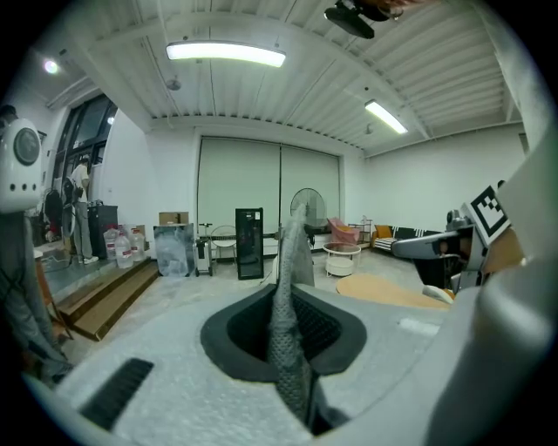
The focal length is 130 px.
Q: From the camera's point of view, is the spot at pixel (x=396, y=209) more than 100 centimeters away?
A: Yes.
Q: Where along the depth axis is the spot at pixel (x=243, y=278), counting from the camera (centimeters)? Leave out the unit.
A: 183.9
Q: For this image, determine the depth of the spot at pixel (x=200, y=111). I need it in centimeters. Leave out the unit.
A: 190.2
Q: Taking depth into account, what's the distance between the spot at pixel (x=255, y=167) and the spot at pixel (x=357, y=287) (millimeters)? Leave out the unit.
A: 2788
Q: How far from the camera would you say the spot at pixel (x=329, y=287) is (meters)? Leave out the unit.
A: 1.611
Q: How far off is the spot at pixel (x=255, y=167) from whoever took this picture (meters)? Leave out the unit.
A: 2.777
